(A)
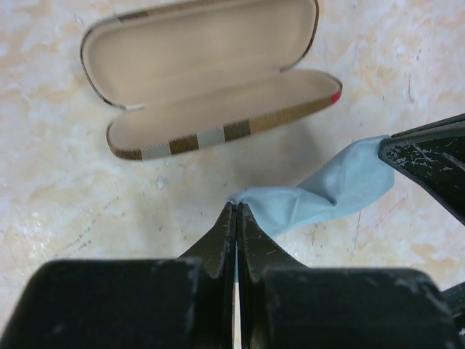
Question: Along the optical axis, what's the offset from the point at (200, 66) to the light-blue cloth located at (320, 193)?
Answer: about -61 millimeters

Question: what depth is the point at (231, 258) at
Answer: about 83 millimeters

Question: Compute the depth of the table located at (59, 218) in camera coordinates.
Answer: about 196 millimeters

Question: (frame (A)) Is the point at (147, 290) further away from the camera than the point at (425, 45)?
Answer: no

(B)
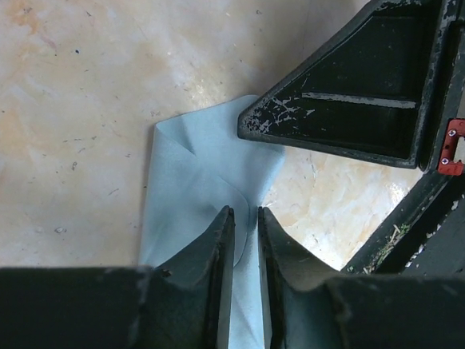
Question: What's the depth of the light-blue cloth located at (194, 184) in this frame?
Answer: about 156 millimeters

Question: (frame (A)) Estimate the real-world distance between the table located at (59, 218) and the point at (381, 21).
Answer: about 310 millimeters

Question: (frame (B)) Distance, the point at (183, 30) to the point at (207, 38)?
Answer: about 12 millimeters

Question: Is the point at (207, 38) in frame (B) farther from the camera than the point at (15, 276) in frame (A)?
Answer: no

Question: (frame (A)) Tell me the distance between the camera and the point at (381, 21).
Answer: about 253 millimeters

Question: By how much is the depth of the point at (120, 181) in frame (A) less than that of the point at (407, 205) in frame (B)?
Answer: 36 millimeters

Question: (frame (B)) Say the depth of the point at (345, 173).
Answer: about 194 millimeters

